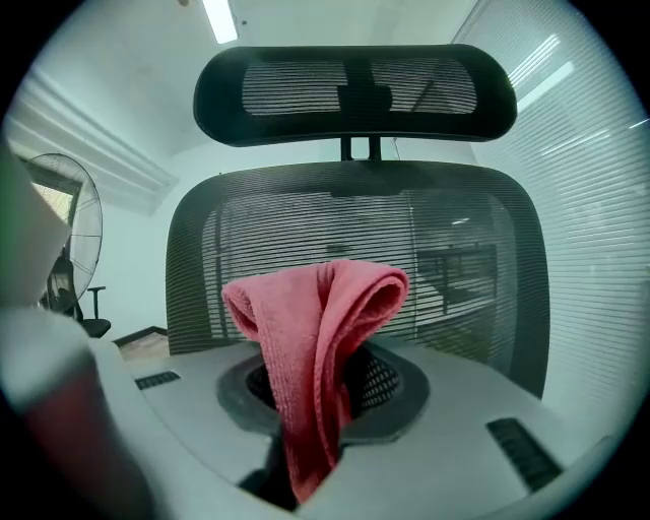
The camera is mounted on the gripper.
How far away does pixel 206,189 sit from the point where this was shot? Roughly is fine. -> The depth is 18 cm.
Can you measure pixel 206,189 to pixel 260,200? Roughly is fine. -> Estimated: 9 cm.
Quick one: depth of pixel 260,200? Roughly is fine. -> Roughly 18 cm from the viewpoint.
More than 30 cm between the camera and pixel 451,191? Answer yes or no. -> No.
